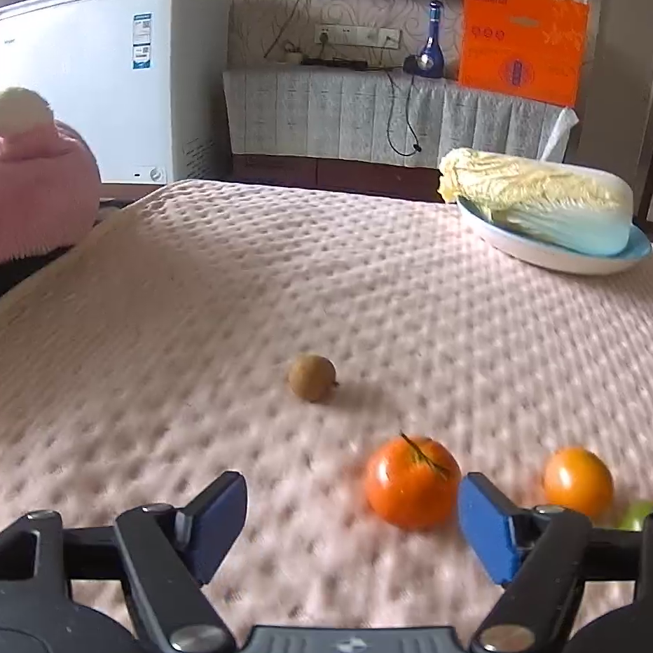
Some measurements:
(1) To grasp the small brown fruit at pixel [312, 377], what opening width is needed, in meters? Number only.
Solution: 0.026
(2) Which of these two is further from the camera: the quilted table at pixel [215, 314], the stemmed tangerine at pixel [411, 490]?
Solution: quilted table
